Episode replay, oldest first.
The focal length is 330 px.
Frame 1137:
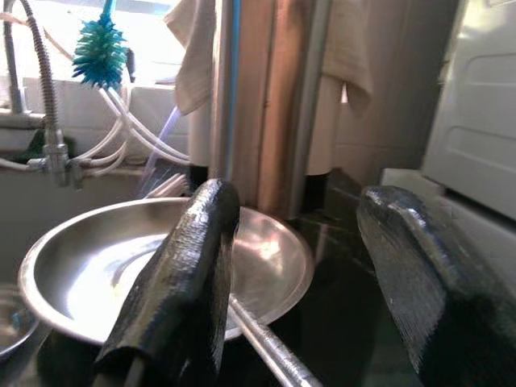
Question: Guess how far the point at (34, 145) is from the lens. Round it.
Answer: 20 inches

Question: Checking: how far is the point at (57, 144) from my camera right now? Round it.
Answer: 15 inches

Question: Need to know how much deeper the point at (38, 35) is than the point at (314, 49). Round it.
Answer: 3 inches

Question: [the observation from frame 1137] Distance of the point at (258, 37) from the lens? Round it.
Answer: 12 inches

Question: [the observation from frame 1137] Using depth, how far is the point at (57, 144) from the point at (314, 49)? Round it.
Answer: 13 inches

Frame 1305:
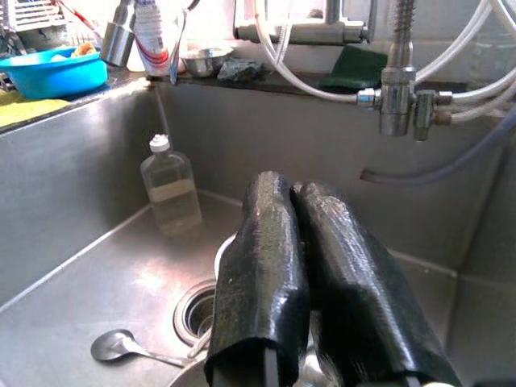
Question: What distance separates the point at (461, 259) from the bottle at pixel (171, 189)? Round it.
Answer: 16 inches

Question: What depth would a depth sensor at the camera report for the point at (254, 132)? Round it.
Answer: 20 inches

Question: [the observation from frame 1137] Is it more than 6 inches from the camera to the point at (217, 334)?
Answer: No

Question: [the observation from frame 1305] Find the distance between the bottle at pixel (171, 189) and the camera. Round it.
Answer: 20 inches

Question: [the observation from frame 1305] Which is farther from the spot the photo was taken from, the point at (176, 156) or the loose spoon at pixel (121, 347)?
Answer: The point at (176, 156)

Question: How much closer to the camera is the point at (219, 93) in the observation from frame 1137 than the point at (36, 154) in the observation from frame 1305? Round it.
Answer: 5 inches

